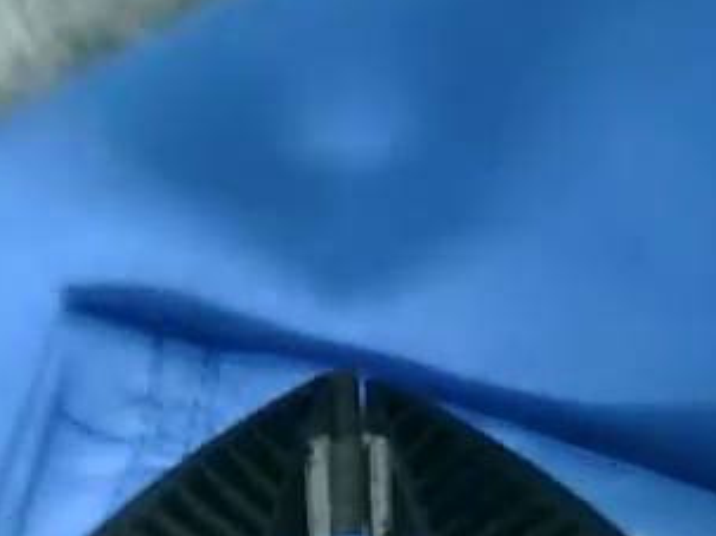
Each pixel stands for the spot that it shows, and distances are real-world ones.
1. So how far is pixel 140,364 from pixel 620,199? A rough figure will do. Write numbers in words.
Seven centimetres
2. So how far is pixel 495,381 from pixel 379,468? A rough figure will do. Write numbers in words.
Four centimetres
3. So how far is pixel 405,67 from pixel 3,426? A rough figure will do. Write numbers in words.
Eight centimetres
4. Which has the lower depth value, pixel 379,468 or pixel 3,426?
Pixel 379,468
5. Work out how far pixel 620,180 is from the camera's viewpoint. A rough figure will do. Write numbers in words.
Fourteen centimetres
6. Pixel 495,381 and pixel 405,67: which of them is farther from the lens?
Pixel 495,381
